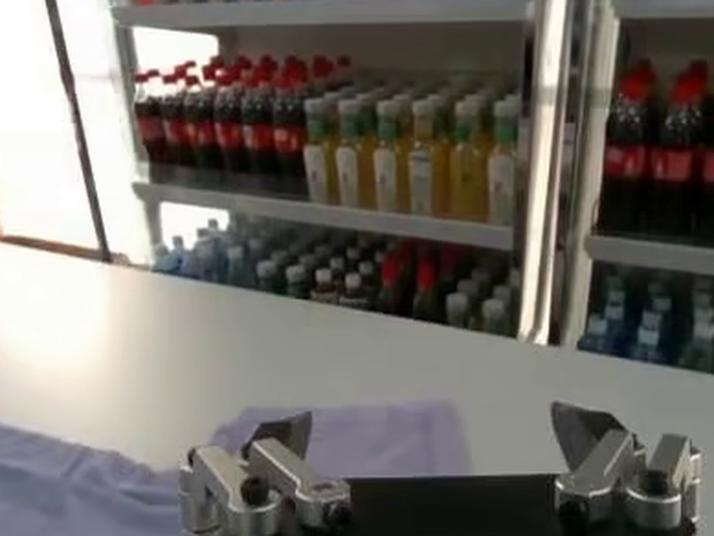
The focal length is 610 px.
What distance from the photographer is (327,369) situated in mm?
485

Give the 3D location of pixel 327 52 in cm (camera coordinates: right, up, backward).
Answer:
(-6.2, 49.4, -143.0)

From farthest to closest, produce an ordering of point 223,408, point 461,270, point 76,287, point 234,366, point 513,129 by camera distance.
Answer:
1. point 461,270
2. point 513,129
3. point 76,287
4. point 234,366
5. point 223,408

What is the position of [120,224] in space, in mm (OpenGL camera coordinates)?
(-931, 169, -2532)

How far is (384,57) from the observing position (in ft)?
4.50

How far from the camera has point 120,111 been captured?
2313 millimetres

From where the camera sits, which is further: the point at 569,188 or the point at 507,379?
the point at 569,188

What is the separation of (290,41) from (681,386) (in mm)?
1285

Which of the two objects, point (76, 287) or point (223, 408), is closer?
point (223, 408)

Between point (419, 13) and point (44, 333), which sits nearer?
point (44, 333)

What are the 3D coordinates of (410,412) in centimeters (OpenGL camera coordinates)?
(3.8, -10.1, -42.3)

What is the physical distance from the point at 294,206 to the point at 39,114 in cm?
181.0

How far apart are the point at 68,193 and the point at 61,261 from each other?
205.2cm

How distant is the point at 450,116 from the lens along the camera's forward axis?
1067 mm

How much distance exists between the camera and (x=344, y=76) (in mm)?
1314

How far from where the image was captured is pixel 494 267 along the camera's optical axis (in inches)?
48.50

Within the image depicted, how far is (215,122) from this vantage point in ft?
4.12

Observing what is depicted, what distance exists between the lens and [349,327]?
1.802 feet

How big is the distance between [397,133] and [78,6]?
66.89 inches

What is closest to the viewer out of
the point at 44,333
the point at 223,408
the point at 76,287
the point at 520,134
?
the point at 223,408

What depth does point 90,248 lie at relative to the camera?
262.8 centimetres

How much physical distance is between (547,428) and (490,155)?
68.1 cm

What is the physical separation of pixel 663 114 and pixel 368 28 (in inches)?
28.21
